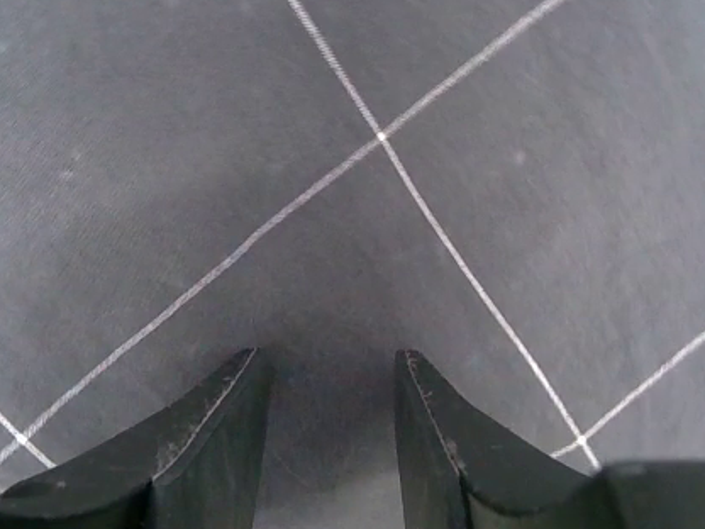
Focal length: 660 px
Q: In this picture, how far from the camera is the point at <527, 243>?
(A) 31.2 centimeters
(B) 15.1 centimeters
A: (B) 15.1 centimeters
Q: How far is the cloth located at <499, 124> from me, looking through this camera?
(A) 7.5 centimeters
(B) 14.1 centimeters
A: (B) 14.1 centimeters
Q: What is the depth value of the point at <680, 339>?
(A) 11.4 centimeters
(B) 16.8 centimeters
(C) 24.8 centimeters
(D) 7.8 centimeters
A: (B) 16.8 centimeters
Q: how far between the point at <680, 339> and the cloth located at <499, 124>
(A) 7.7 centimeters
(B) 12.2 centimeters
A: (A) 7.7 centimeters
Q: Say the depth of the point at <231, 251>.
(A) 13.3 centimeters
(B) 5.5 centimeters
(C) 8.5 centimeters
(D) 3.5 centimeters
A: (A) 13.3 centimeters
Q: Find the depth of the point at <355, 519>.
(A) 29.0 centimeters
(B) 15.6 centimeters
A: (B) 15.6 centimeters
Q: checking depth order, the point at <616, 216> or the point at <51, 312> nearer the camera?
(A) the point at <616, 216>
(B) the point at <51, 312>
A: (B) the point at <51, 312>
